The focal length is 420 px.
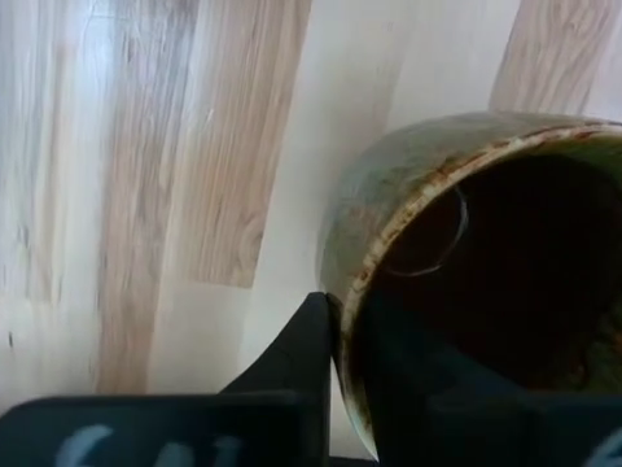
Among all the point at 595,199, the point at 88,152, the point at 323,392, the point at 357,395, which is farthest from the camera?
the point at 88,152

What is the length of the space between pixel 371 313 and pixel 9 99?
0.167 metres

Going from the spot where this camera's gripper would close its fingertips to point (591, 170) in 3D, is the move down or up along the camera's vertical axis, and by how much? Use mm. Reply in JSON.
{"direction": "up", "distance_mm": 38}

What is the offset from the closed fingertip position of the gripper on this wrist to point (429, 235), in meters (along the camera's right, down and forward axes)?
(0.041, -0.019, 0.065)

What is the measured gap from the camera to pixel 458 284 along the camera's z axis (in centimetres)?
16.9

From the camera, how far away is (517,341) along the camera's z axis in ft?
0.477

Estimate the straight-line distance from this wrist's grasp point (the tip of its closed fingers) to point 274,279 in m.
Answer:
0.096

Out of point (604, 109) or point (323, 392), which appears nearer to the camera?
point (323, 392)

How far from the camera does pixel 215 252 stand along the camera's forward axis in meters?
0.193

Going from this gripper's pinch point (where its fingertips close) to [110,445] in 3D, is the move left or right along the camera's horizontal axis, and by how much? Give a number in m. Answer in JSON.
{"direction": "left", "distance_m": 0.026}

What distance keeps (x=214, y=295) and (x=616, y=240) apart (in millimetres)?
158

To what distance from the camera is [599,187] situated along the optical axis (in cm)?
12.2

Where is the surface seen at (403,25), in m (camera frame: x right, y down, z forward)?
(0.038, -0.086, 0.175)

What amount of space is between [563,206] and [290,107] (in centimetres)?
11.0

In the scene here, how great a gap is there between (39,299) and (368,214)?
0.559 ft

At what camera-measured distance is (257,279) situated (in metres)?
0.200

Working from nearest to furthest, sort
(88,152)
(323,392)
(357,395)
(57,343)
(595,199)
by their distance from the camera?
1. (323,392)
2. (357,395)
3. (595,199)
4. (88,152)
5. (57,343)

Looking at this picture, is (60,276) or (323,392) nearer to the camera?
(323,392)

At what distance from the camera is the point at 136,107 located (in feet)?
0.559

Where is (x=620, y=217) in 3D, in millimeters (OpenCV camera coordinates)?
(89, -5, 122)

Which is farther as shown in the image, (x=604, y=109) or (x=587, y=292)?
(x=604, y=109)

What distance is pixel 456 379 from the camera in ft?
0.205

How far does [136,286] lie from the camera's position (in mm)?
193

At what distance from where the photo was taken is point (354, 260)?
3.50 inches

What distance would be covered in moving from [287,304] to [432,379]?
0.485ft

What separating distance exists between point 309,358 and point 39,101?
162mm

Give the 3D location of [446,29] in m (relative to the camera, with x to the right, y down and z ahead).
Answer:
(0.057, -0.086, 0.178)
